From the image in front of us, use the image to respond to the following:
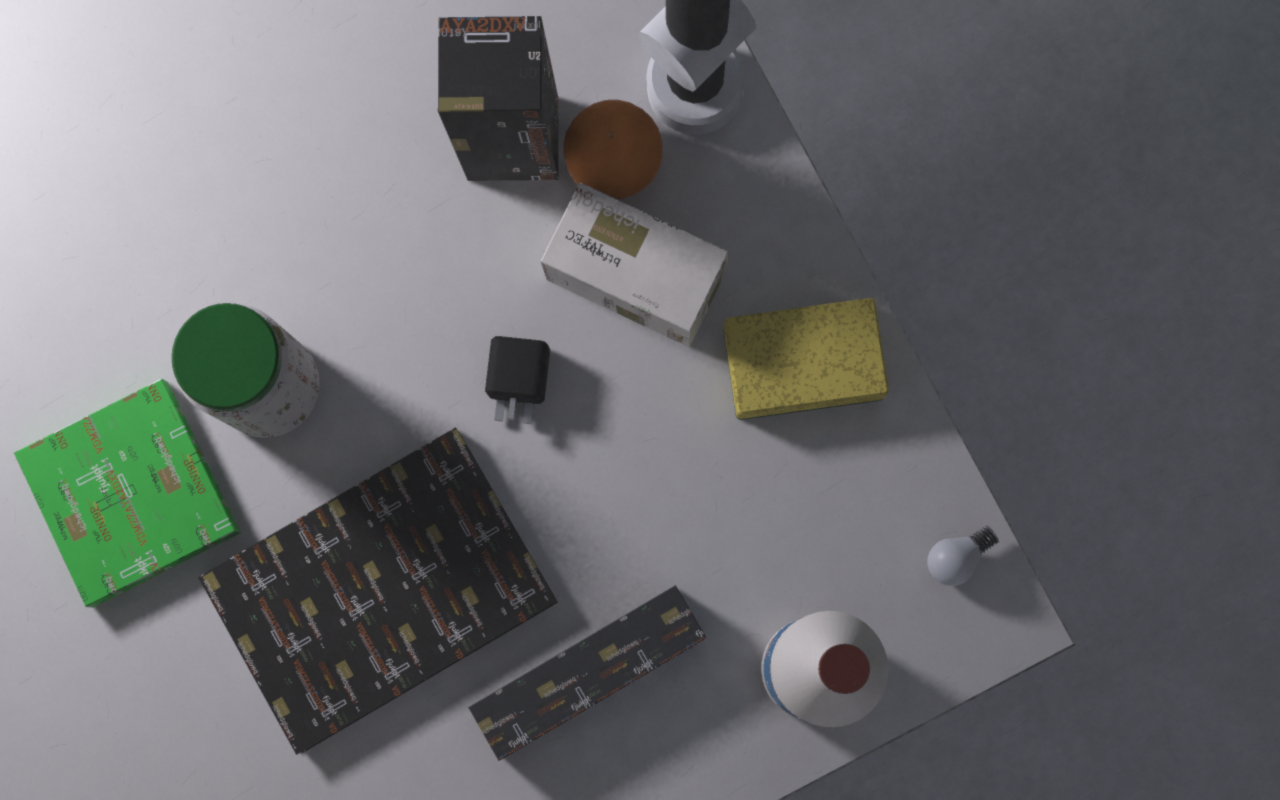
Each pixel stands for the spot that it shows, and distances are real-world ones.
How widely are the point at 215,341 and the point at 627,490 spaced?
332mm

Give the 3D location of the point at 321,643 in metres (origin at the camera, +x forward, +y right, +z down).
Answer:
(1.479, -0.238, 0.182)

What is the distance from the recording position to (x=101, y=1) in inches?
61.79

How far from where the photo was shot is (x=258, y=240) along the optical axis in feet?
5.055

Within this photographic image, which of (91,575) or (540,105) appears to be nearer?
(540,105)

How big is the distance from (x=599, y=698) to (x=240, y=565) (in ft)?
0.949

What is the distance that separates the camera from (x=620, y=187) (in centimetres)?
148.8

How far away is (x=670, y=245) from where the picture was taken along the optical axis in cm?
146.0

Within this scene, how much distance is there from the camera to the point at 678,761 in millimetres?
1481

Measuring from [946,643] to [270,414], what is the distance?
52.9cm

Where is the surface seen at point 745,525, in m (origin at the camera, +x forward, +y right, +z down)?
(1.503, 0.080, 0.095)

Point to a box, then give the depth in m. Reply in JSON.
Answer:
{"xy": [634, 264], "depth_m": 1.458}

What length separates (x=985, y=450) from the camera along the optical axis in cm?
216.2

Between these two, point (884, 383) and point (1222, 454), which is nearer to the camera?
point (884, 383)

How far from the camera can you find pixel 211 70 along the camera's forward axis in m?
1.560

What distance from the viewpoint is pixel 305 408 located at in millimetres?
1493

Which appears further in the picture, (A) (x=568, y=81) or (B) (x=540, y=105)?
(A) (x=568, y=81)

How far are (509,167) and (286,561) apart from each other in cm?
34.2
